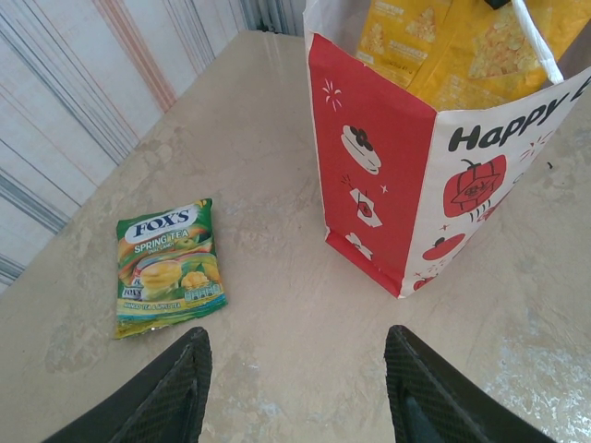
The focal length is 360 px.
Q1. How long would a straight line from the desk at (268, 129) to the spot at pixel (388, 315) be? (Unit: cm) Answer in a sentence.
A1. I get 33.3 centimeters.

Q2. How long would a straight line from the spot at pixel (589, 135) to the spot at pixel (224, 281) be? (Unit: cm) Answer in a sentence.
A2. I get 49.8 centimeters.

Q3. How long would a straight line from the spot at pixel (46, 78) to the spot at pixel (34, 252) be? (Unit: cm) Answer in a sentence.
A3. I get 23.8 centimeters.

